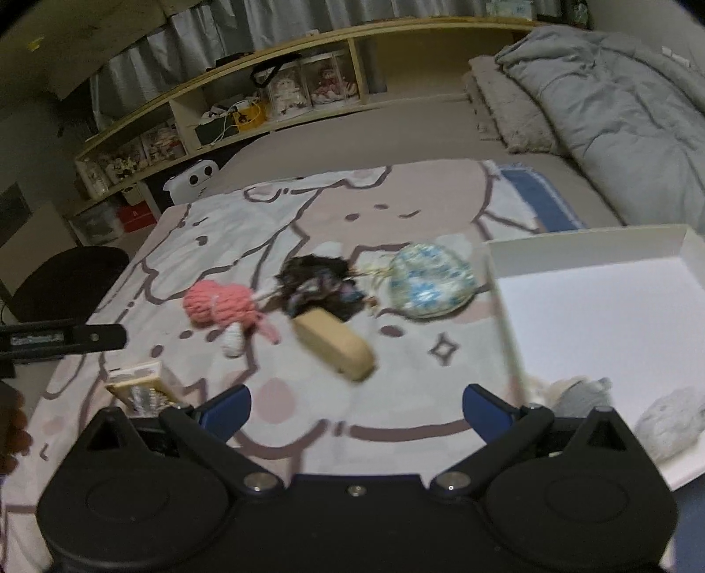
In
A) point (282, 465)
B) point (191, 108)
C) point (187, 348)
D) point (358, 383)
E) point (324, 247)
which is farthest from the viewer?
point (191, 108)

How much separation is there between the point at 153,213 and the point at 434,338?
1.485 metres

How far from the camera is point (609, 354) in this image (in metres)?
0.237

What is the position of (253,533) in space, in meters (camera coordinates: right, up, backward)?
(-0.017, -0.037, -0.042)

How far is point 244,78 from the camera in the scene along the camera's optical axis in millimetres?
1049

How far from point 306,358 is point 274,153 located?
2.342ft

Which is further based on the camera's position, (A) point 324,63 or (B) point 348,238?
(A) point 324,63

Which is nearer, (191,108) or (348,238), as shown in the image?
(348,238)

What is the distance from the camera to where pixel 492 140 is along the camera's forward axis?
2.232 ft

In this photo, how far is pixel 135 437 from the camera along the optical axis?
2.39 inches

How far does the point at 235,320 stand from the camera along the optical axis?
13.00 inches

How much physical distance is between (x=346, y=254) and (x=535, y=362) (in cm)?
26.1

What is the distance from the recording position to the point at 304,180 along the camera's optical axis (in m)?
0.604

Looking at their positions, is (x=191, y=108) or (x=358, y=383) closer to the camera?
(x=358, y=383)

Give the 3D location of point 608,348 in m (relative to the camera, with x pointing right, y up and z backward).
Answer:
(0.231, -0.039, -0.241)

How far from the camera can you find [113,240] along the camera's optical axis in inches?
53.33

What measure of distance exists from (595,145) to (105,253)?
1.449m

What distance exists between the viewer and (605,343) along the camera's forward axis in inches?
9.66

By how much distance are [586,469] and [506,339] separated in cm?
23.1

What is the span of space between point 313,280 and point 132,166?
147.8 cm

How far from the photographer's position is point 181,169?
1111mm

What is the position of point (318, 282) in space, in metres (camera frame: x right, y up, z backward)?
(-0.041, 0.024, -0.320)

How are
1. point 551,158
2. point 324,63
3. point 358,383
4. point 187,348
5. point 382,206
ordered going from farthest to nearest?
point 324,63
point 551,158
point 382,206
point 187,348
point 358,383
